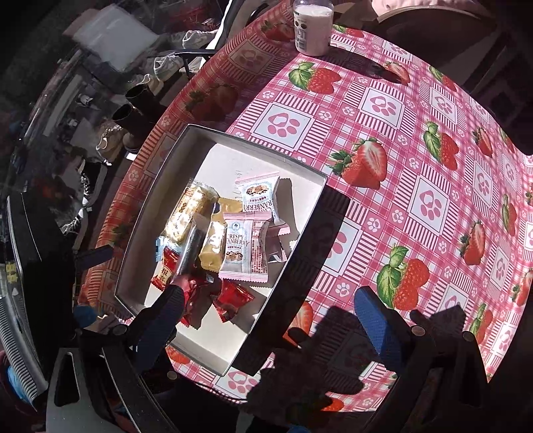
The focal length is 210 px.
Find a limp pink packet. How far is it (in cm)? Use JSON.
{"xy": [245, 256], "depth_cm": 22.8}
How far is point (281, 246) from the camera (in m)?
0.246
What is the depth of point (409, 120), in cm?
25.3
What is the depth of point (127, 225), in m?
0.269
